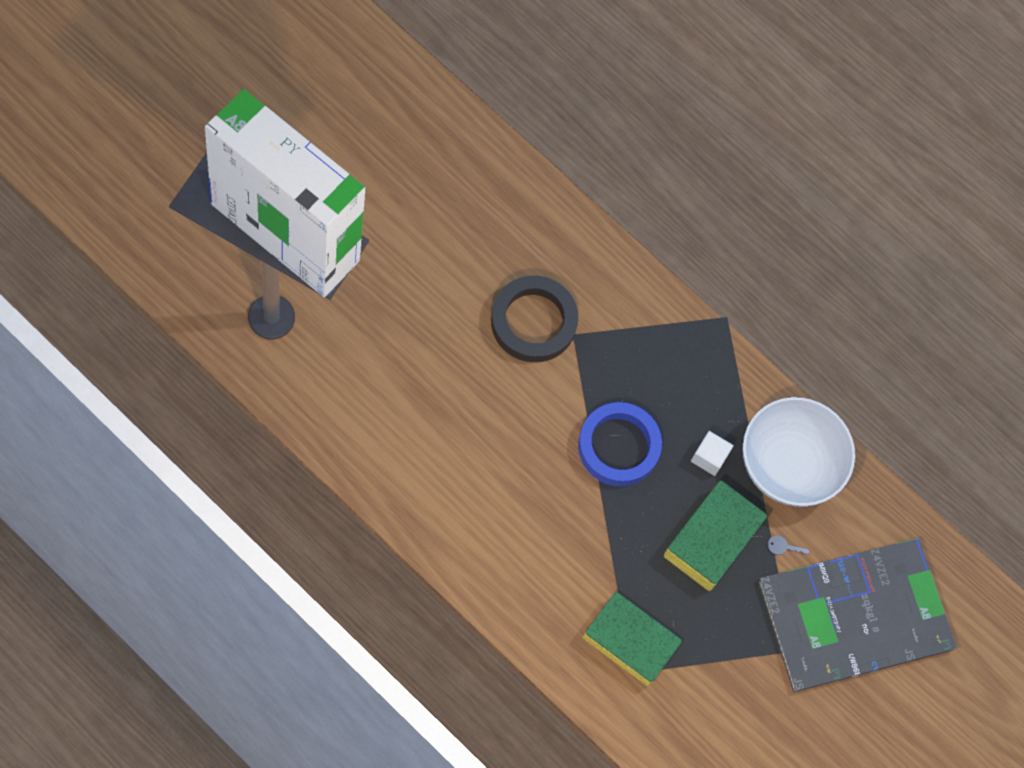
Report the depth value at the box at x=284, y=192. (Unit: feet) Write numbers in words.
Seven feet.
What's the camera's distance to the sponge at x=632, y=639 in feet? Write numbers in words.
Nine feet.
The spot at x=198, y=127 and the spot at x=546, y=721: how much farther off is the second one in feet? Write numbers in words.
Two feet.
